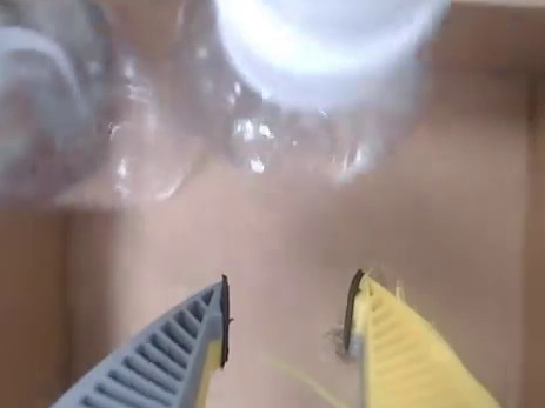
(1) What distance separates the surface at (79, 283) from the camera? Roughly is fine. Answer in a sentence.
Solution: That's 17 centimeters.
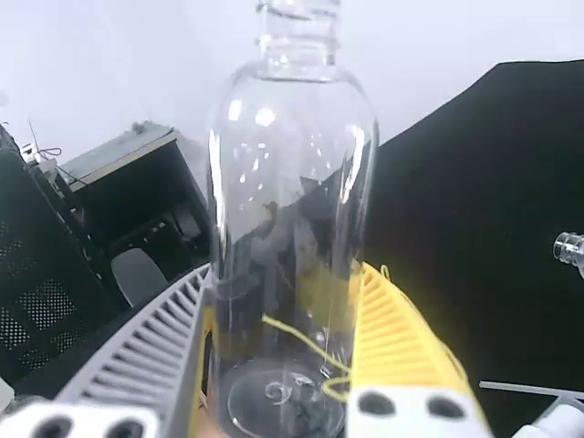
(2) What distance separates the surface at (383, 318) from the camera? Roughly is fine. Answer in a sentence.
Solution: That's 10 centimeters.
